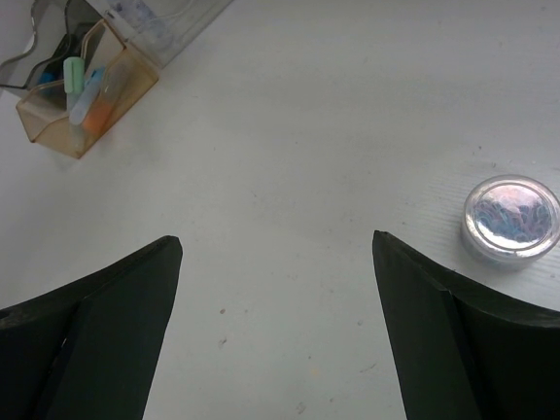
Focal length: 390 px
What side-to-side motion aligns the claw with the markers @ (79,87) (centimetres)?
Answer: 25.7 cm left
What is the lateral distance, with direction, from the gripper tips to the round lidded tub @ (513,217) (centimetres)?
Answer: 15.3 cm right
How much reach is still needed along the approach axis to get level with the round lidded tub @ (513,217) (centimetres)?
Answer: 6.7 cm
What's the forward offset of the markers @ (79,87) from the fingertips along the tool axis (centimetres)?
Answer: 32.8 cm
